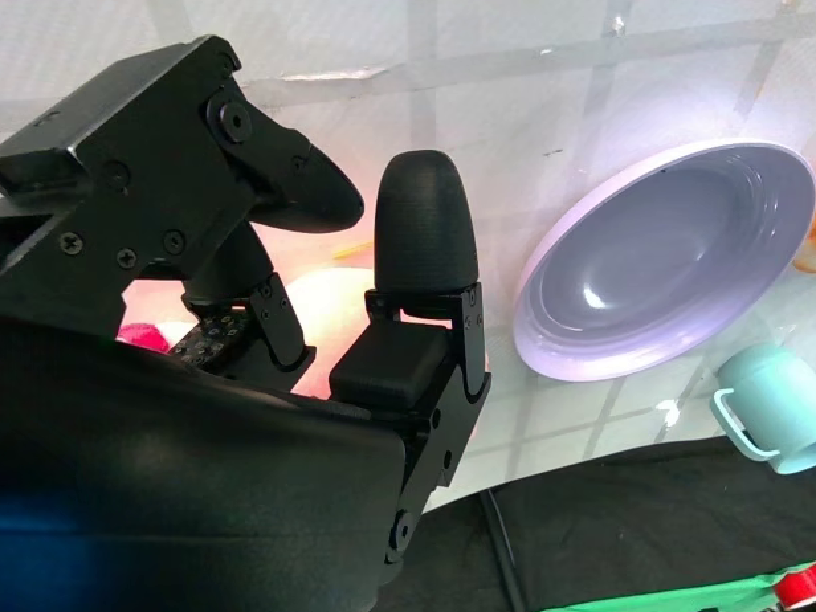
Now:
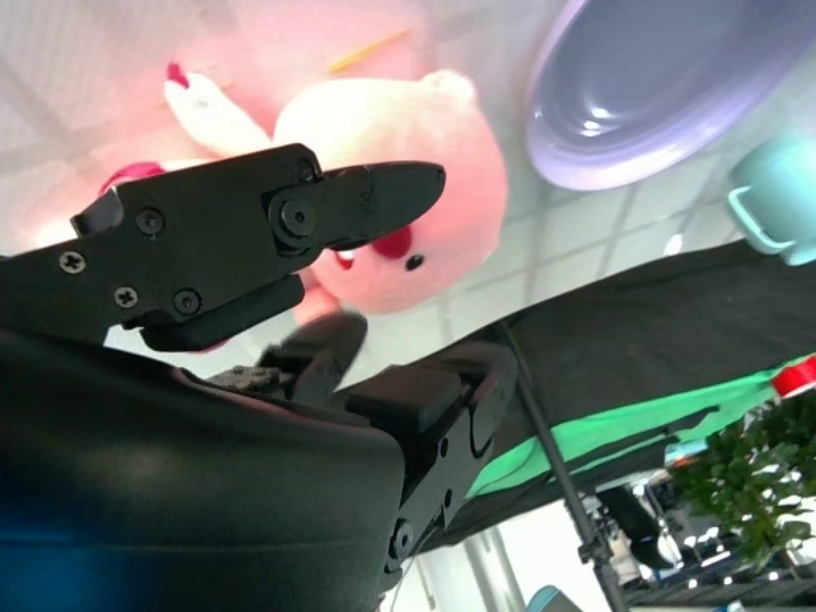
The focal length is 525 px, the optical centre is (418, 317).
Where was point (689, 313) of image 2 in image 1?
[683, 500]
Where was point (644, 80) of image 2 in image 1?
[628, 288]
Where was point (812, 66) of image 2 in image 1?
[785, 290]
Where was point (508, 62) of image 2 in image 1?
[500, 263]
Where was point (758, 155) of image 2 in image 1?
[740, 360]
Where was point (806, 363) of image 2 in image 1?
[810, 571]
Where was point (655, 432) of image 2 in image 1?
out of view
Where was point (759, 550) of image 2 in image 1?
out of view
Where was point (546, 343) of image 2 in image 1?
[532, 516]
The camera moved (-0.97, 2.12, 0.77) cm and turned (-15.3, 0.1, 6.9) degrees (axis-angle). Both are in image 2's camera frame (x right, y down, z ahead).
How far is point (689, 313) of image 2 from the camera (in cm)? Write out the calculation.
Same point in image 1: (683, 500)
Lens distortion: small
Without the rotation = (683, 500) rotated by (15.3, -0.1, -6.9) degrees = (681, 322)
Parallax in y = 322 − 313 = 9 px, too small to triangulate
Estimated depth ≈ 96.0 cm
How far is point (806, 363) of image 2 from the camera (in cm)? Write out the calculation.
Same point in image 1: (810, 571)
Lens distortion: small
Without the rotation = (810, 571) rotated by (15.3, -0.1, -6.9) degrees = (797, 371)
Parallax in x = 797 − 806 = -9 px, too small to triangulate
Estimated depth ≈ 94.1 cm
